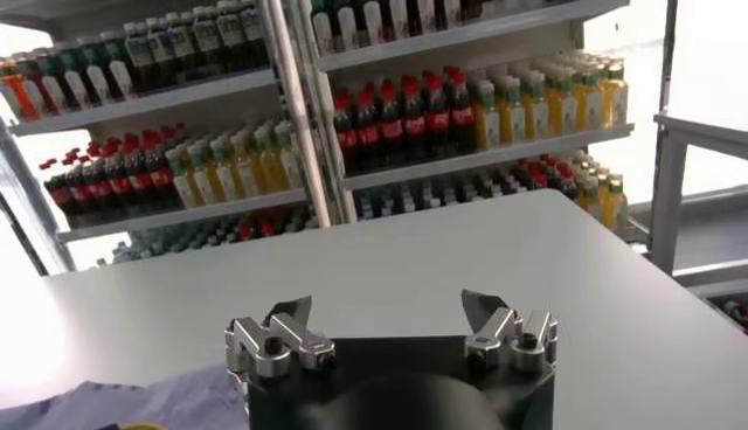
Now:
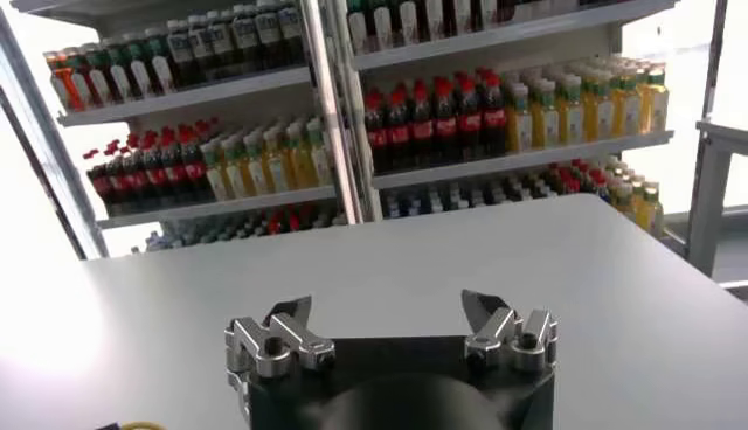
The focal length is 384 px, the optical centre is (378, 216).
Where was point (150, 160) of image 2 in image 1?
[112, 169]
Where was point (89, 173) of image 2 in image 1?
[47, 184]
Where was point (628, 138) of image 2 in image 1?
[592, 132]
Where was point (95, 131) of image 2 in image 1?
[51, 140]
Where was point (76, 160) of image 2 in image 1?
[34, 171]
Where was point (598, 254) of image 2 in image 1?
[560, 248]
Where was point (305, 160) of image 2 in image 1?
[275, 164]
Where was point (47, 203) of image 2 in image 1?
[4, 218]
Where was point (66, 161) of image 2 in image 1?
[24, 172]
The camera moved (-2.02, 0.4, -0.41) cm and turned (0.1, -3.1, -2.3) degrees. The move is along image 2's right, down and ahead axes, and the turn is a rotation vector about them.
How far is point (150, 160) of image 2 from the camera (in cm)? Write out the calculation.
Match in image 1: (112, 169)
Lens distortion: small
Corrected for the turn = (112, 169) rotated by (-0.1, 3.1, 2.3) degrees = (144, 161)
Parallax in x = 144 - 150 = -6 px, too small to triangulate
Estimated depth ≈ 125.0 cm
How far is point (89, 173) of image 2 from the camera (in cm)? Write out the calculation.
Match in image 1: (47, 184)
Lens distortion: small
Corrected for the turn = (47, 184) rotated by (-0.1, 3.1, 2.3) degrees = (83, 174)
Parallax in x = 83 - 89 = -6 px, too small to triangulate
Estimated depth ≈ 127.9 cm
